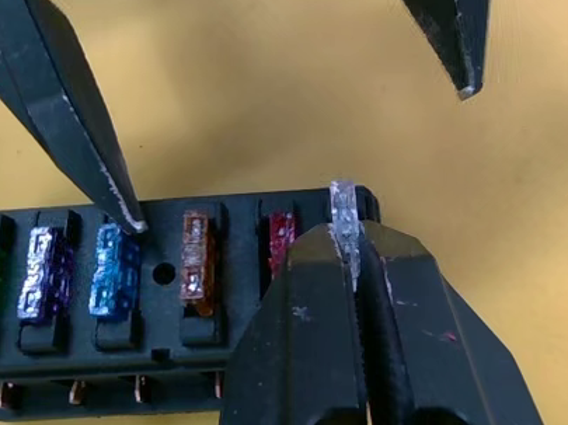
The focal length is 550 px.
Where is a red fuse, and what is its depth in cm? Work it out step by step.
Location: (199, 244)
Edge pixels: (197, 212), (197, 312)
Size in the image = 312 - 212 = 100 px
True size ≈ 2.1 cm
Distance = focal length * true size / size in the image = 550 * 2.1 / 100 = 11.6 cm
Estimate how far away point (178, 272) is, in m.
0.12
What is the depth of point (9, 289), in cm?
11.9
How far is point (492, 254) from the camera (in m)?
0.14
